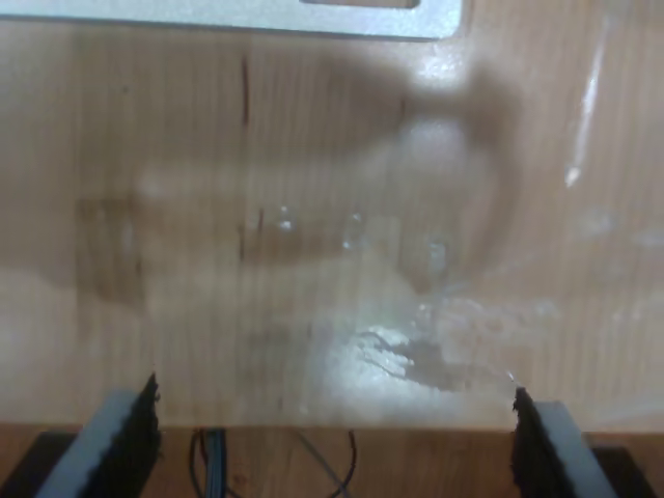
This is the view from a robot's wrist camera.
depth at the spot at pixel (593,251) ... 18.3 cm
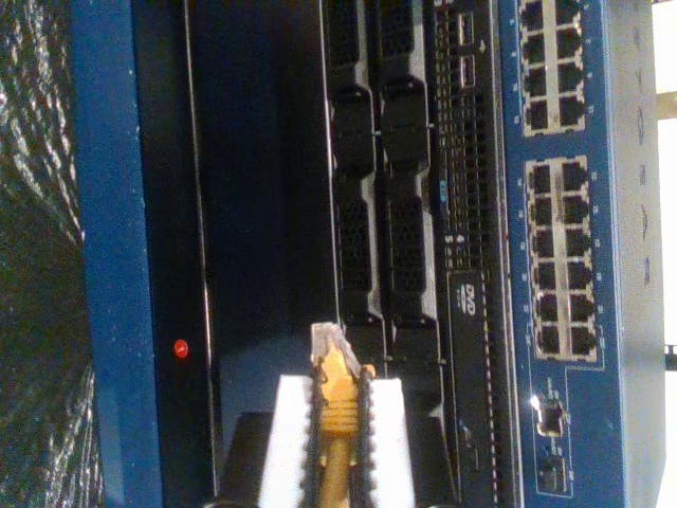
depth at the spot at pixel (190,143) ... 37.5 cm
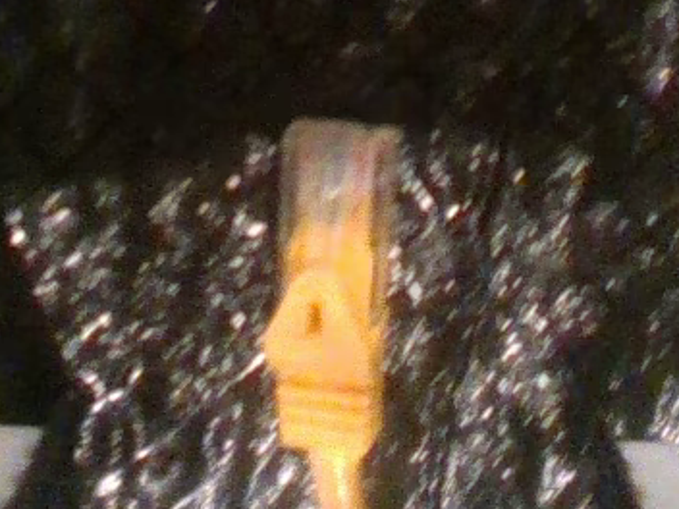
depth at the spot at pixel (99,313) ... 13.8 cm
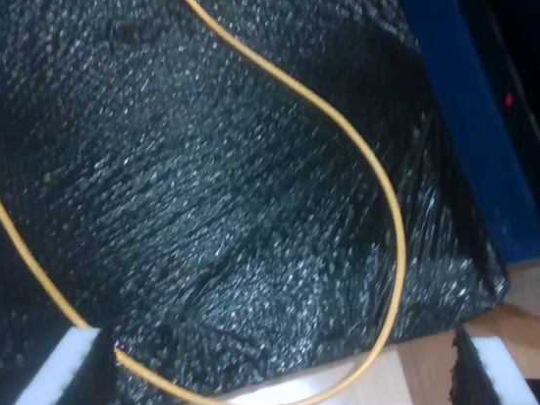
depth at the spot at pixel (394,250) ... 47.6 cm
